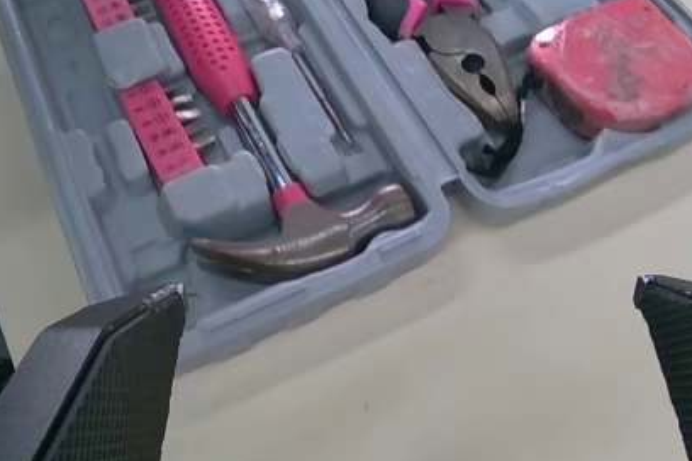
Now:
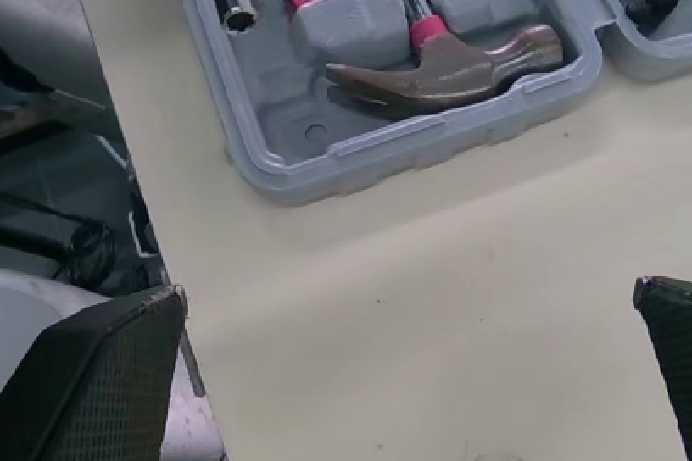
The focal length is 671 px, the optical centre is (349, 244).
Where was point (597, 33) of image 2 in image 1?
[444, 188]
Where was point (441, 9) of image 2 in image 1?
[300, 175]
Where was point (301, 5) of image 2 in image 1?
[166, 183]
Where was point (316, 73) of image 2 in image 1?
[185, 245]
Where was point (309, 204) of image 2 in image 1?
[185, 375]
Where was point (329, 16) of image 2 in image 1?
[193, 192]
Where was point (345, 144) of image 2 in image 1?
[212, 318]
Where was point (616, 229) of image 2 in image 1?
[481, 371]
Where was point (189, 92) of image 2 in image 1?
[62, 271]
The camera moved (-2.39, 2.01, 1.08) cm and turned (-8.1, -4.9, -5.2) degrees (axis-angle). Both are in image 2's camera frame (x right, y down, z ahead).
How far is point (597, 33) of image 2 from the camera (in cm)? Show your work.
In image 1: (444, 188)
Lens distortion: small
Without the rotation = (444, 188) rotated by (8.1, 4.9, 5.2) degrees = (515, 101)
Disparity in x = 515 - 597 = -82 px
Pixels from centre = 515 - 349 = 166 px
Depth = (focal length × move right - pixels from centre × move ahead) / disparity = (671 × (-2.39) - 166 × 1.08) / (-82) = (-1603.69 - 179.28) / (-82) = -1782.97 / (-82) = 21.7 cm
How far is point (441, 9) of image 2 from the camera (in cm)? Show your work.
In image 1: (300, 175)
Lens distortion: small
Without the rotation = (300, 175) rotated by (8.1, 4.9, 5.2) degrees = (368, 76)
Disparity in x = 368 - 441 = -73 px
Pixels from centre = 368 - 349 = 19 px
Depth = (focal length × move right - pixels from centre × move ahead) / disparity = (671 × (-2.39) - 19 × 1.08) / (-73) = (-1603.69 - 20.52) / (-73) = -1624.21 / (-73) = 22.2 cm
